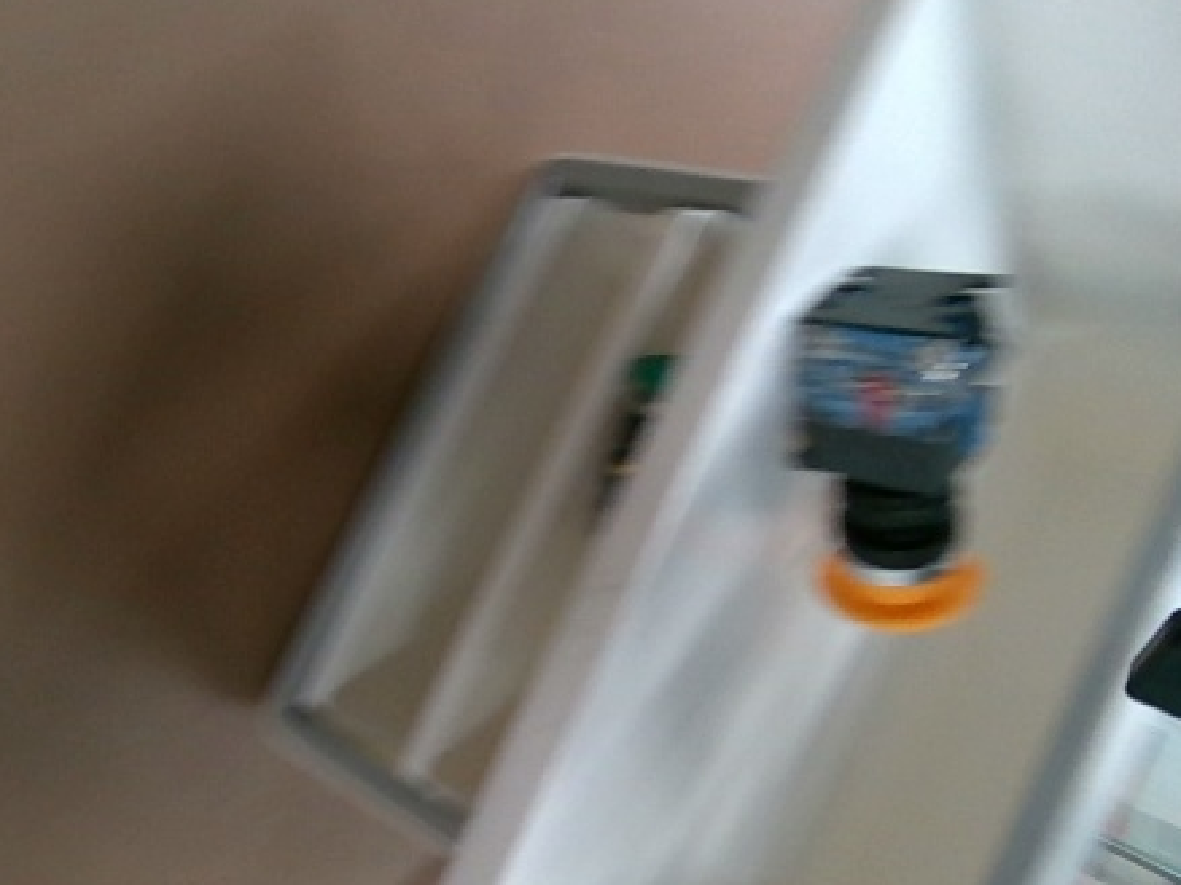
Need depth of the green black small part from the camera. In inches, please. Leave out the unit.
16.4
